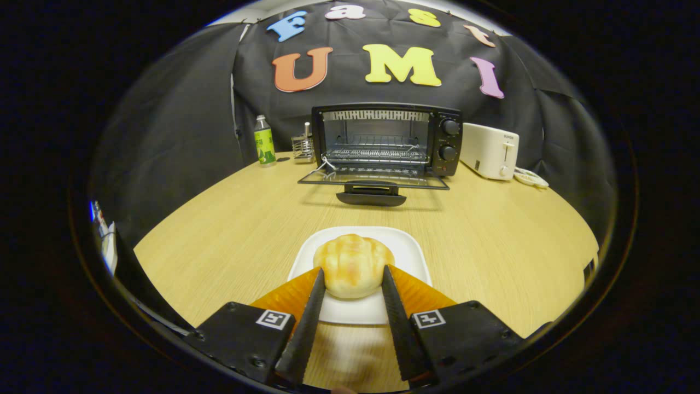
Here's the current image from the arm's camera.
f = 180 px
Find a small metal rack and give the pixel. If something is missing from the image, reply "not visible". (302, 146)
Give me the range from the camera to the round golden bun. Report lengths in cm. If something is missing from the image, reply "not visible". 13.4 centimetres
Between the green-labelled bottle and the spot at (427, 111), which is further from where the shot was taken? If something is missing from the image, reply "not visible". the green-labelled bottle
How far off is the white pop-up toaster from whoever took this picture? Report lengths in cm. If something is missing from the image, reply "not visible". 34.4 centimetres
